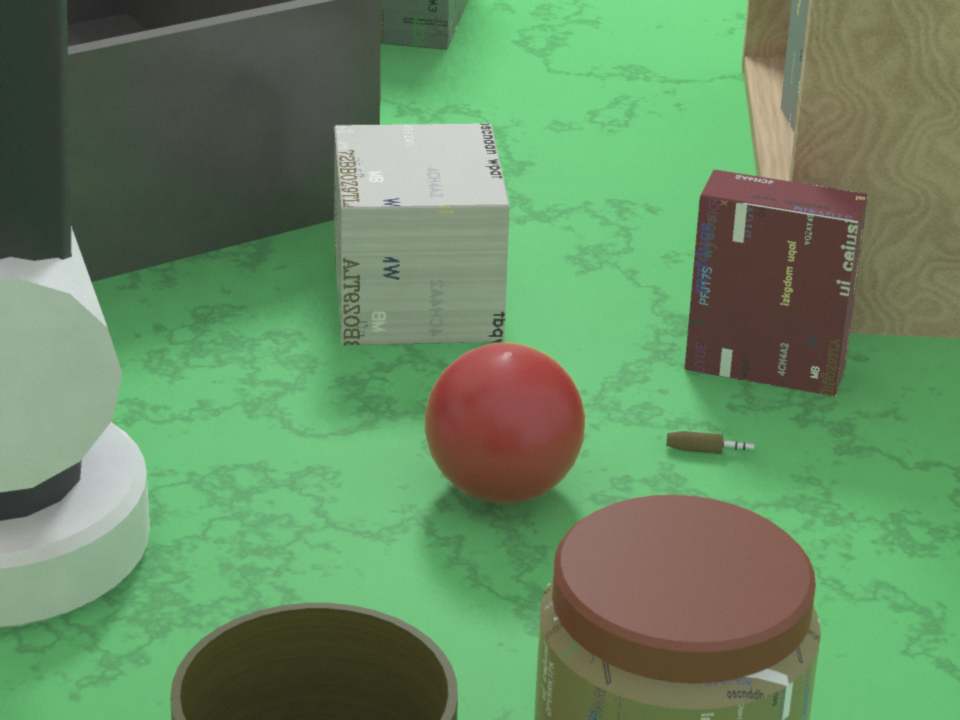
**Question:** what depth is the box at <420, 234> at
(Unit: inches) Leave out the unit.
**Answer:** 40.9

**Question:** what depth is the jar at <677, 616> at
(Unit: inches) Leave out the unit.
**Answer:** 26.0

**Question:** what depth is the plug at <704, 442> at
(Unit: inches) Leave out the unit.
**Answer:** 39.0

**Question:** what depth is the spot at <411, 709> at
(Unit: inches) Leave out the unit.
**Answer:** 29.7

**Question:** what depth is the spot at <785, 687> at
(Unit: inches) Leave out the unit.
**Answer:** 26.2

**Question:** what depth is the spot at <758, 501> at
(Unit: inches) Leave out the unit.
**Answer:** 38.0

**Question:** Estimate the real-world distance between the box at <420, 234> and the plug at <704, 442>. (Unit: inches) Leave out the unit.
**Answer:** 6.4

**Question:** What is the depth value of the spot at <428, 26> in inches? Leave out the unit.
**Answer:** 53.4

